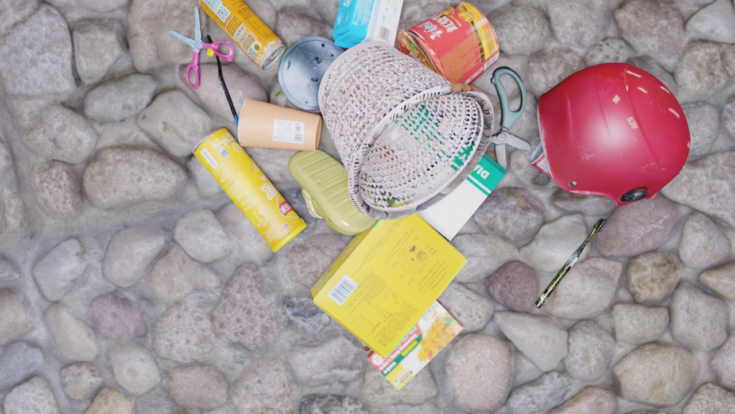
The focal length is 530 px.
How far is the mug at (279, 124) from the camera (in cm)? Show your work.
Edge pixels: (238, 121), (321, 130)
Actual size across the line of sight: about 13.5 cm
Size in the image = sqrt((321 - 238)^2 + (130 - 121)^2) = 83 px
Distance = focal length * actual size / size in the image = 530 * 13.5 / 83 = 86.2 cm
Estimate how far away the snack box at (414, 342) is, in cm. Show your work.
Edge pixels: (381, 374), (448, 311)
Actual size across the line of sight: about 15.5 cm
Size in the image = sqrt((448 - 381)^2 + (374 - 311)^2) = 92 px
Distance = focal length * actual size / size in the image = 530 * 15.5 / 92 = 89.3 cm
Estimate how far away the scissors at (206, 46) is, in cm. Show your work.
Edge pixels: (194, 10), (233, 56)
Actual size across the line of sight: about 10.0 cm
Size in the image = sqrt((233 - 194)^2 + (56 - 10)^2) = 60 px
Distance = focal length * actual size / size in the image = 530 * 10.0 / 60 = 88.3 cm
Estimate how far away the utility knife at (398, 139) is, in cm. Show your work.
Edge pixels: (414, 106), (414, 187)
Actual size across the line of sight: about 13.6 cm
Size in the image = 187 - 106 = 81 px
Distance = focal length * actual size / size in the image = 530 * 13.6 / 81 = 89.0 cm
